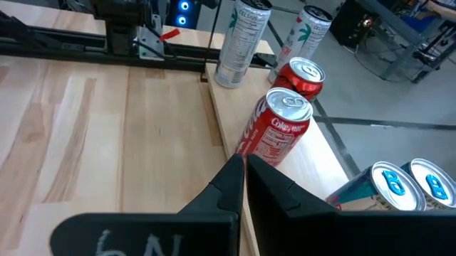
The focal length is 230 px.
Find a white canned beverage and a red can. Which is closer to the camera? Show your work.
White canned beverage: pixel (251, 14), depth: about 34.2 cm
Red can: pixel (279, 121), depth: about 24.5 cm
Depths: 24.5 < 34.2
Closer to the camera: red can
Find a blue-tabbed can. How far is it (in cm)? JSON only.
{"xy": [383, 189], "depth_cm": 20.1}
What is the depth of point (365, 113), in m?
2.195
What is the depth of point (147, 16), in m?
0.427
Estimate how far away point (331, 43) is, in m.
3.111
